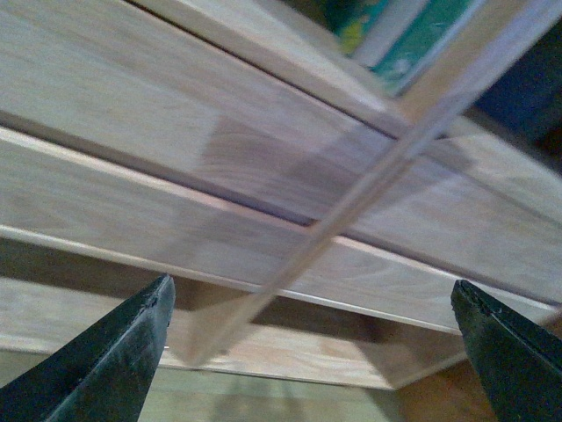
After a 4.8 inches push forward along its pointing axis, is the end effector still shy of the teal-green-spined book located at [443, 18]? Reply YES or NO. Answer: YES.
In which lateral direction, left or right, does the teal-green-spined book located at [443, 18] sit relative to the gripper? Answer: Right.
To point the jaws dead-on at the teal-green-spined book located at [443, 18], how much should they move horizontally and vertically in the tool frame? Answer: 5.8 inches right / 2.6 inches up.
